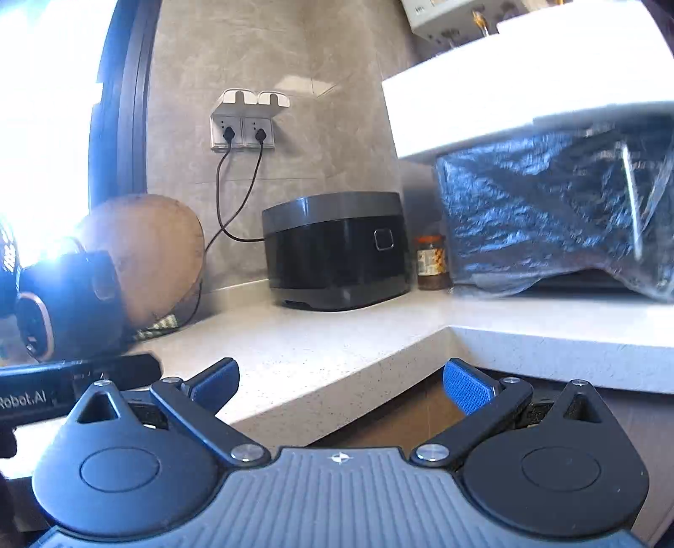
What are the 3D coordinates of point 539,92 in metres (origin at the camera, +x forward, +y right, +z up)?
(0.316, 0.281, 0.271)

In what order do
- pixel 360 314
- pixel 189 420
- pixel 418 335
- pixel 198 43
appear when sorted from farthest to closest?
pixel 198 43
pixel 360 314
pixel 418 335
pixel 189 420

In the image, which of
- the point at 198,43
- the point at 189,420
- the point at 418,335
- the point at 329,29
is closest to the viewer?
the point at 189,420

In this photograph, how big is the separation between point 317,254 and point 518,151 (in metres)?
0.392

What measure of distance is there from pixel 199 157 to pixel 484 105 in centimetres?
69.7

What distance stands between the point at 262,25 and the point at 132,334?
42.37 inches

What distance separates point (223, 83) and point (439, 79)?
2.187 feet

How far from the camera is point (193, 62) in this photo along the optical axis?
27.46 inches

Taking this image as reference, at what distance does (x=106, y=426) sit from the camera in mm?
50

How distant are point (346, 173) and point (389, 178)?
0.174 meters

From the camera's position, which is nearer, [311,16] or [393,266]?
[393,266]

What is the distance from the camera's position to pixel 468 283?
0.527 meters

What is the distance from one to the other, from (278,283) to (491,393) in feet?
2.016

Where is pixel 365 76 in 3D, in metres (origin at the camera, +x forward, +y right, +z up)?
(0.772, 0.071, 0.608)

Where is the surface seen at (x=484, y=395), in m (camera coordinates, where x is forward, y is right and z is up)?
(0.092, 0.047, -0.036)

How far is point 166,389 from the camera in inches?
3.07

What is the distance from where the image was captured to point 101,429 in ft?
0.159

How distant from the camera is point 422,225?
31.14 inches

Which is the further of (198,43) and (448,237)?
(198,43)

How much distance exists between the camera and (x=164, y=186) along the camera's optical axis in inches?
27.11

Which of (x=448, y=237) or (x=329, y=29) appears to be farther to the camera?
(x=329, y=29)

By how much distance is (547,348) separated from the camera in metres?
0.286

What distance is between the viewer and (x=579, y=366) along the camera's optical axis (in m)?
0.255
